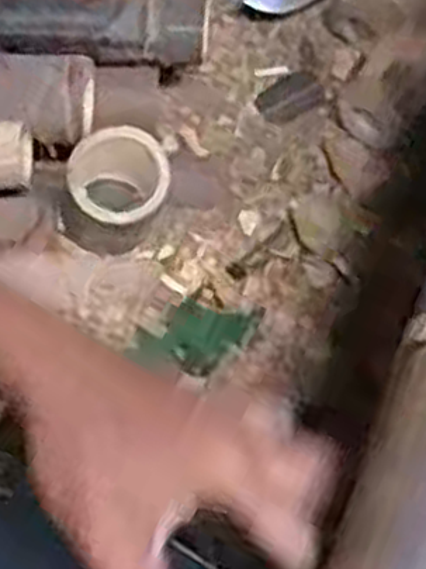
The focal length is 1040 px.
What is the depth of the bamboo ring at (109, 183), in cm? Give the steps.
Opposite edges: (115, 126), (115, 255)
True size ≈ 10.2 cm
Apparent size = 255 - 126 = 129 px
Depth = focal length * true size / apparent size = 1040 * 10.2 / 129 = 82.2 cm
